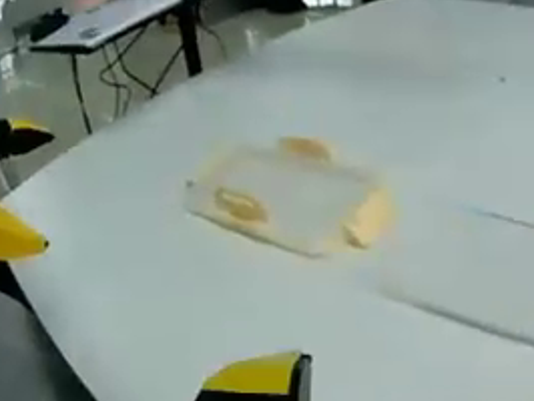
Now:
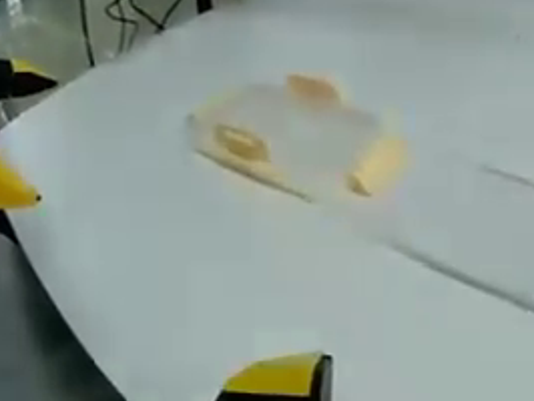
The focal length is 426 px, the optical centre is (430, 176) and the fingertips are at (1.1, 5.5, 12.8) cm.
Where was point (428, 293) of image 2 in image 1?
[428, 337]
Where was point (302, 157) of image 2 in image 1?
[298, 215]
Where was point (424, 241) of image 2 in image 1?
[422, 288]
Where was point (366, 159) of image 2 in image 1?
[361, 213]
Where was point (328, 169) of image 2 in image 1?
[324, 225]
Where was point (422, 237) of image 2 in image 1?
[420, 284]
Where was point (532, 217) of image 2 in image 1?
[526, 255]
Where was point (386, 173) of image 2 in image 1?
[380, 225]
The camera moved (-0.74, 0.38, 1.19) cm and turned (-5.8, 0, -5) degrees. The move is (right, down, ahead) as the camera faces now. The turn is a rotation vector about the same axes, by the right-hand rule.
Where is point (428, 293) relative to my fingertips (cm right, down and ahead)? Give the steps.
Match in image 1: (428, 337)
Lens distortion: too large to triangulate
Estimated depth ≈ 24.7 cm
Right of the camera ≈ -0.1 cm
Down from the camera ≈ 7.0 cm
Offset = (right, down, depth) − fingertips = (-0.1, 7.0, 24.7) − (1.1, 5.5, 12.8) = (-1.2, 1.5, 11.9) cm
Would the fingertips close on that exact spot? no
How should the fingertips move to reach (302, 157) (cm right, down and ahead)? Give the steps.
Match in image 1: (298, 215)
Lens distortion: small
Without the rotation = (298, 215) rotated by (5.8, 0, 5) degrees = (297, 160)
Parallax in x = 297 − 302 = -5 px, too small to triangulate
Estimated depth ≈ 33.2 cm
Right of the camera ≈ -10.4 cm
Down from the camera ≈ -1.5 cm
Offset = (right, down, depth) − fingertips = (-10.4, -1.5, 33.2) − (1.1, 5.5, 12.8) = (-11.5, -7.0, 20.4) cm
Would the fingertips close on that exact spot? no
